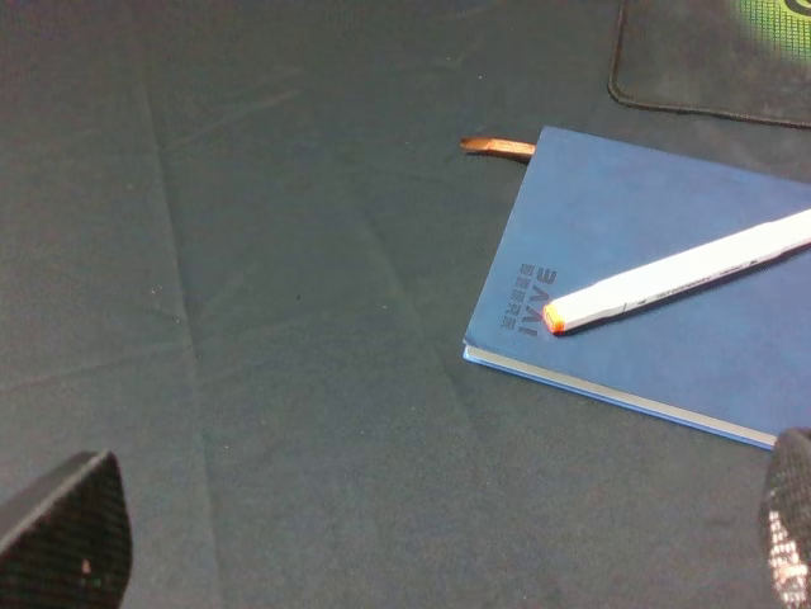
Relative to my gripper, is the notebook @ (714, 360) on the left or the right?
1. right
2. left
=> 1
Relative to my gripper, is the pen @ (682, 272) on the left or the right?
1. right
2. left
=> 1
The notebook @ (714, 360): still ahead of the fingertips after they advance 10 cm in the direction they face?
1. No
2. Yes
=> 2
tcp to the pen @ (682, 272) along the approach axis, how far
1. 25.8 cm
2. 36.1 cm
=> 1
